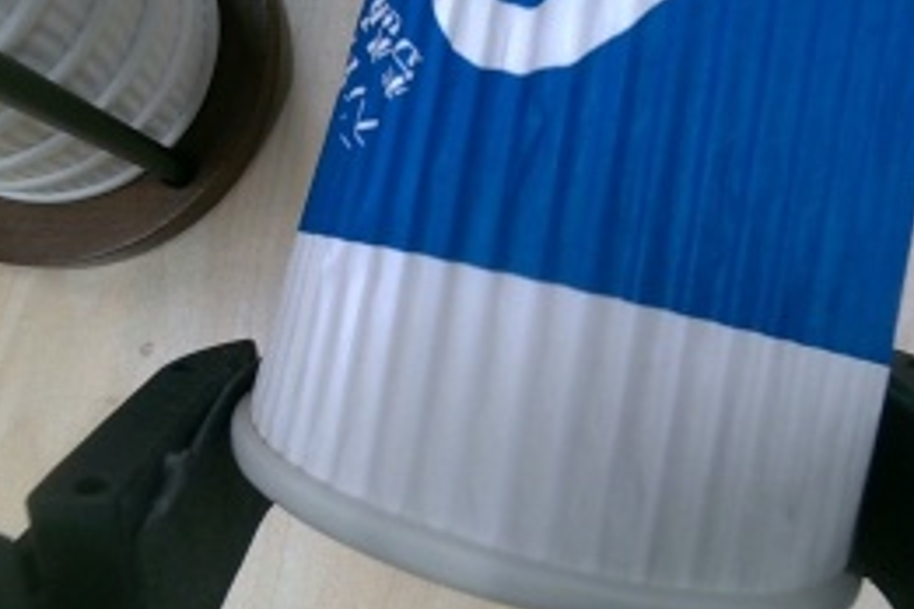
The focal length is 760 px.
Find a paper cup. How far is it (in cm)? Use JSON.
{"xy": [562, 411], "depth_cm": 5.5}
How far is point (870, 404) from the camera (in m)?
0.064
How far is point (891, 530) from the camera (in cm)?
7.4
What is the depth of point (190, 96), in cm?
16.7
